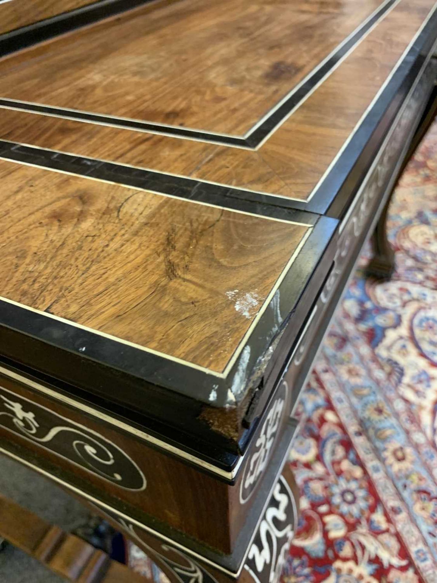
<question>Please report the distance between the lens and the carved cabriole leg at 381,248.</question>
<answer>1.81 meters or so.</answer>
